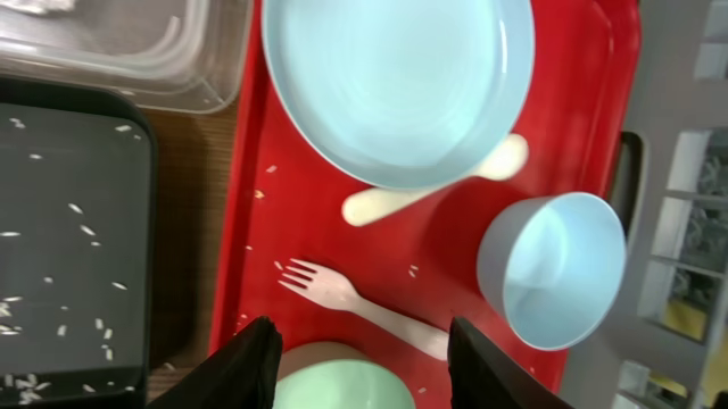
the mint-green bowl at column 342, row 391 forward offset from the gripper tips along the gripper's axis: 11 centimetres
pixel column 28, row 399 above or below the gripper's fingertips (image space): below
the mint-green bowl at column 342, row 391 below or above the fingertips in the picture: below
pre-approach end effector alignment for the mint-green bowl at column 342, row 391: 1 centimetre to the left, 16 centimetres down
